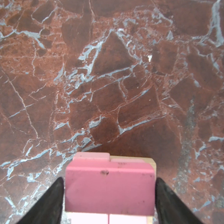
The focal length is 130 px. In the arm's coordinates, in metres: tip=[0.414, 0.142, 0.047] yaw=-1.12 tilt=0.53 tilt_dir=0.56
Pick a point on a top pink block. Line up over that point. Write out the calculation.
Top pink block: at (109, 190)
Spot straight below the gripper: (106, 183)
Offset right in the picture ≈ 0.002 m
Offset up in the picture ≈ -0.001 m
Picture right, in the arm's axes = (cos(yaw), sin(yaw)) = (cos(-1.12), sin(-1.12)) = (0.436, -0.900)
Picture up, in the arm's axes = (-sin(yaw), cos(yaw)) = (0.900, 0.436)
Move = offset right * picture right + offset up * picture up = 0.002 * (0.436, -0.900) + (-0.001) * (0.900, 0.436) = (0.000, -0.002) m
Goal = tip + move = (0.414, 0.142) + (0.000, -0.002) = (0.414, 0.140) m
Distance to move = sqrt(0.000^2 + (-0.002)^2) = 0.002 m
Lined up to begin with (within 0.02 m)? 0.002 < 0.02, so yes
